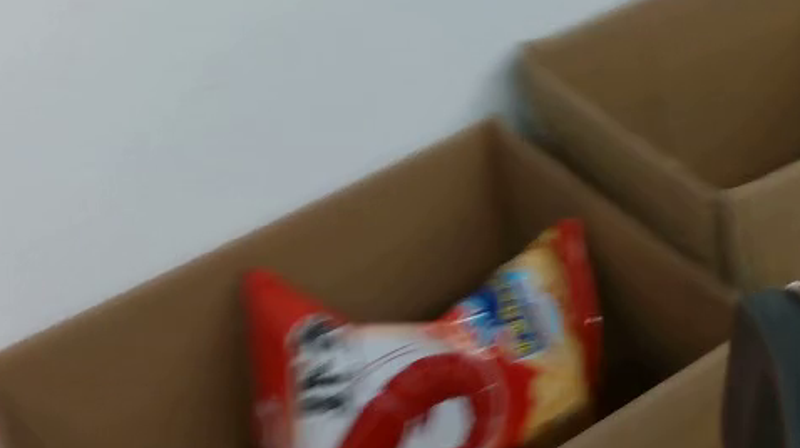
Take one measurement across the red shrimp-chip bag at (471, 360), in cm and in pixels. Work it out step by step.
Real size ≈ 17.3 cm
Edge pixels: (254, 395), (600, 340)
Apparent size = √((600 − 254)² + (395 − 340)²) = 350 px
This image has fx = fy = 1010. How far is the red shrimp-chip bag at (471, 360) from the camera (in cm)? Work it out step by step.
Depth = focal length × real size ÷ apparent size = 1010 × 17.3 ÷ 350 = 49.9 cm
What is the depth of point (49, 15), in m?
0.448
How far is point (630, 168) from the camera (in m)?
0.497
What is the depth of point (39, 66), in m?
0.452
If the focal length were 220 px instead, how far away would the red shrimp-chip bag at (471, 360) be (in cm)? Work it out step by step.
Depth = focal length × real size ÷ apparent size = 220 × 17.3 ÷ 350 = 10.9 cm
